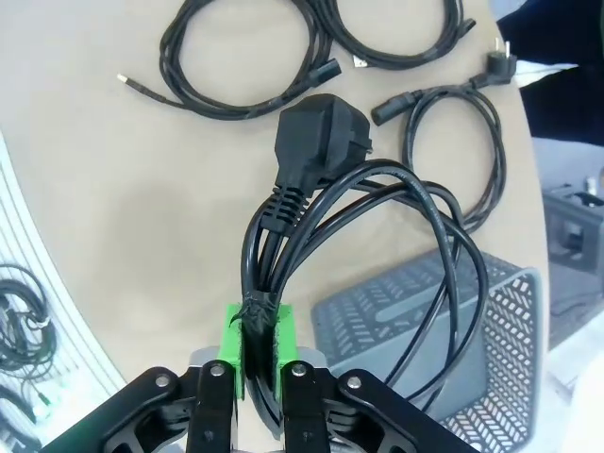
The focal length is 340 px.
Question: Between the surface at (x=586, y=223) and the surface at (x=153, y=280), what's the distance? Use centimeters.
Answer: 145.2

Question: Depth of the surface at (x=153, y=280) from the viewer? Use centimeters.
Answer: 35.0

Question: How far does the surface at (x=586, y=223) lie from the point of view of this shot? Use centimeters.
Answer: 102.5

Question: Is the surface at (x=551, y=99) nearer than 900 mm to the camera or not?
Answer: Yes

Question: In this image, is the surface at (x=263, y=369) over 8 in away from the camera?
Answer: No

